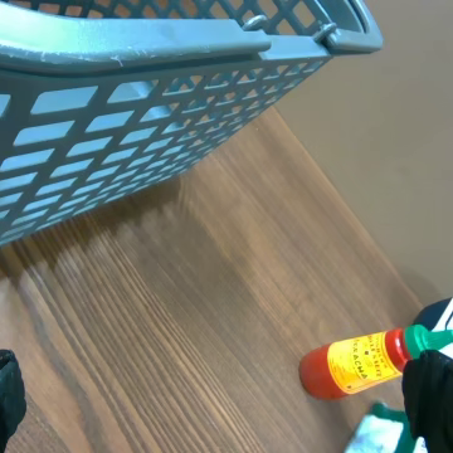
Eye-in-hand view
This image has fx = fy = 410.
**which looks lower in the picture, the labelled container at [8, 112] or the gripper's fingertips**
the gripper's fingertips

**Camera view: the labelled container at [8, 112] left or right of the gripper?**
left

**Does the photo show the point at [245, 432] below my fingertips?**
yes

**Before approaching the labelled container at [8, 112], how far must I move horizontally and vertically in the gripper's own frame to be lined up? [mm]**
left 68 millimeters; up 48 millimeters

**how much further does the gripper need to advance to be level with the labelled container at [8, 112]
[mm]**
62 millimeters

